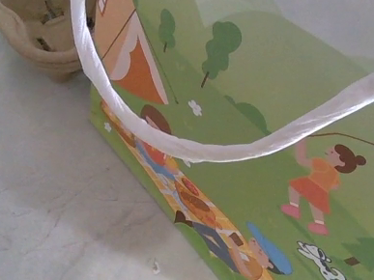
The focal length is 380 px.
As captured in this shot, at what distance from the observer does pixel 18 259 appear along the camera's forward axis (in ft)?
0.833

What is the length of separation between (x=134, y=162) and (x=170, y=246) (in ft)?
0.228

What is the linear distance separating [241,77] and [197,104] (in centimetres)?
3.3

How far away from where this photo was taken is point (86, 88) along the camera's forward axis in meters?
0.331

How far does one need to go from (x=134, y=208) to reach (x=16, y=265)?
92mm

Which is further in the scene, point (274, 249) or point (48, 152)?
point (48, 152)

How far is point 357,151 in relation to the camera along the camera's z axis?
0.412ft

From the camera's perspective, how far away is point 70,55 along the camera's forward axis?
0.280m

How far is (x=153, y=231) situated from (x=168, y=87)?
0.139 m

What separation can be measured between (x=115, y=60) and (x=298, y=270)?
0.147m

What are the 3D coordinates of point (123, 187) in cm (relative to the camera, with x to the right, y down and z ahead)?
(-4.9, 3.8, 29.6)

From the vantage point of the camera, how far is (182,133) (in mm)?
193

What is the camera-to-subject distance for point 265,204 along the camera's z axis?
0.181 meters

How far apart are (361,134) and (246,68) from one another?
0.150ft

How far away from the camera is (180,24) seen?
0.515ft

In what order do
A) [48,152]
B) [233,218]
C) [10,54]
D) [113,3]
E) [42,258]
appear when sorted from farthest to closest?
[10,54] → [48,152] → [42,258] → [233,218] → [113,3]

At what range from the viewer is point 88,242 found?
0.886ft

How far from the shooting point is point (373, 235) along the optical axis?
0.452 feet

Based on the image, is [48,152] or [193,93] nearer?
[193,93]

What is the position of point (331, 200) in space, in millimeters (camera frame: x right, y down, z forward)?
(56, 23, 145)

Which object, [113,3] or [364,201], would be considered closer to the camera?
[364,201]

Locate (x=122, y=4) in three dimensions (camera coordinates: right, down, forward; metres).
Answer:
(-0.030, -0.063, 0.182)

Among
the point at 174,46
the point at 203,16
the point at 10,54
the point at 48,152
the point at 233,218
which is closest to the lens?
the point at 203,16
